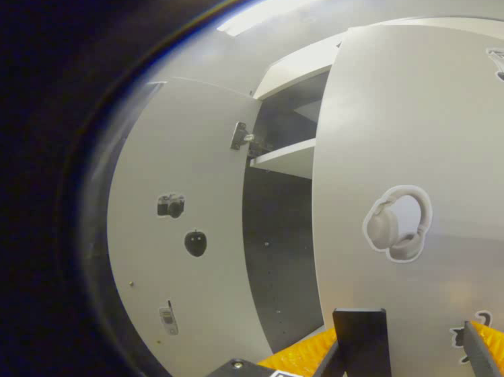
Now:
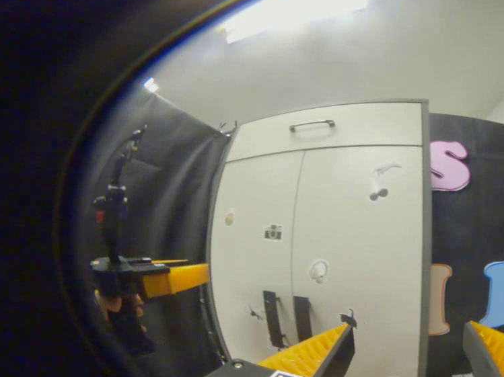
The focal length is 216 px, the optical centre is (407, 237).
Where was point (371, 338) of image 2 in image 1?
out of view
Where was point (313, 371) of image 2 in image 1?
on the gripper
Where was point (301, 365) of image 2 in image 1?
on the gripper
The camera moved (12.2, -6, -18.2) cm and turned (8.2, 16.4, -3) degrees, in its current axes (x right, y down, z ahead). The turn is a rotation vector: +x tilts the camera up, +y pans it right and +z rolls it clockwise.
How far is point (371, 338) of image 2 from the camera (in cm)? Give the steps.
Same point in image 1: out of view, so can't triangulate
Estimated depth: about 37.3 cm
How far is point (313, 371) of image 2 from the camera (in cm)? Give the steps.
Same point in image 1: it moves with the camera, so can't triangulate
Estimated depth: about 8.1 cm
